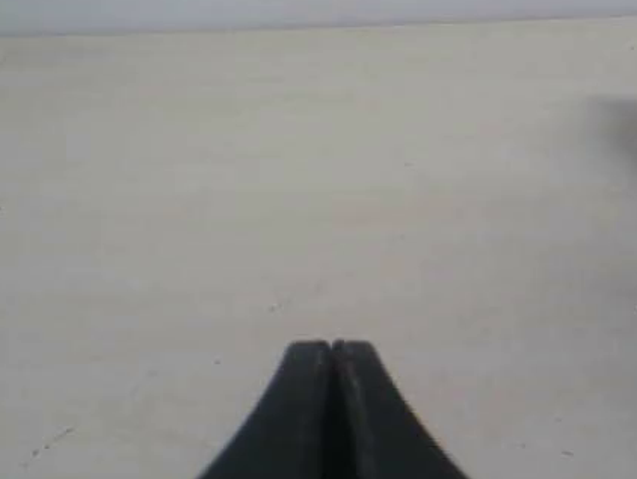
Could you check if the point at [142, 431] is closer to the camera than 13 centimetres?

No

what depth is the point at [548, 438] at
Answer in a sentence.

The camera is separated from the point at [548, 438] by 31.5 centimetres.

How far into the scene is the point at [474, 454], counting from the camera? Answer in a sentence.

From where the picture was taken, the point at [474, 454] is about 31.1 centimetres away.

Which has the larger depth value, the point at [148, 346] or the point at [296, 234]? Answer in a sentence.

In this photo, of the point at [148, 346] and the point at [296, 234], the more distant one is the point at [296, 234].

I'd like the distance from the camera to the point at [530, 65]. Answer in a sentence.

The camera sees the point at [530, 65] at a depth of 58.9 centimetres.

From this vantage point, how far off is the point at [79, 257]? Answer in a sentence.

From where the picture was taken, the point at [79, 257] is about 41.6 centimetres away.

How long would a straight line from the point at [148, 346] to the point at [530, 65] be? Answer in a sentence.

The segment joining the point at [148, 346] and the point at [530, 65] has a length of 38.9 centimetres.

